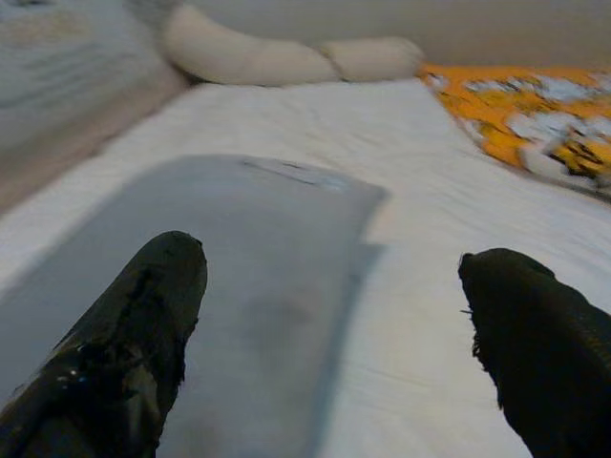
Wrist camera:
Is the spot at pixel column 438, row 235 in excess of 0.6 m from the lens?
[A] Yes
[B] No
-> [B] No
